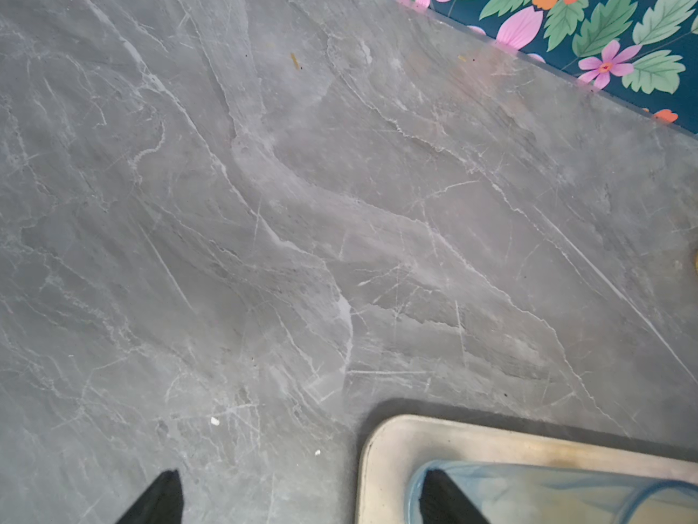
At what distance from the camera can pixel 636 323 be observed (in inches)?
15.25

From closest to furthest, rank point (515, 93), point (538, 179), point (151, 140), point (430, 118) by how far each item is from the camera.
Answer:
point (151, 140)
point (430, 118)
point (538, 179)
point (515, 93)

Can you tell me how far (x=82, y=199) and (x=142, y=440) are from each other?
0.492 feet

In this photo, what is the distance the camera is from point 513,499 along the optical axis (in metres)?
0.17

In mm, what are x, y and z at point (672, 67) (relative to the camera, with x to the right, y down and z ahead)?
(377, -213, 493)

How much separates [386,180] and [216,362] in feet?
0.65

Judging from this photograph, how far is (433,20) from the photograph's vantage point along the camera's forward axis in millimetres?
411

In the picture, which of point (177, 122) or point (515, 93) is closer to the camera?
point (177, 122)

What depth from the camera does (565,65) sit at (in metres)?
0.50

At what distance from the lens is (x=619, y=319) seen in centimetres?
38.0

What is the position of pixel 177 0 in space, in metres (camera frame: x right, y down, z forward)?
(-0.144, -0.201, 0.296)

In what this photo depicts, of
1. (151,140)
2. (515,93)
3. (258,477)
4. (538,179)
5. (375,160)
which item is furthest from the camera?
(515,93)

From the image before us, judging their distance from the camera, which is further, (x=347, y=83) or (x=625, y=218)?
(x=625, y=218)

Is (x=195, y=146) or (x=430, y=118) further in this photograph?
(x=430, y=118)

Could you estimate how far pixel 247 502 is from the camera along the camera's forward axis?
0.21m

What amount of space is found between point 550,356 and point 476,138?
0.663 feet

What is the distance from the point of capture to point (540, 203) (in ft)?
1.27

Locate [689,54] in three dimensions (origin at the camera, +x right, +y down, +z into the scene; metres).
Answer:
(0.383, -0.219, 0.478)

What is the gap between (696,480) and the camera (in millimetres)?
347

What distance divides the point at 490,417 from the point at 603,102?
1.297ft

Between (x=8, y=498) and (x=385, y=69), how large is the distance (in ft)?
1.34

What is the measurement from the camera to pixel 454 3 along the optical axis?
43.8 centimetres

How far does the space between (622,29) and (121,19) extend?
51.6 cm
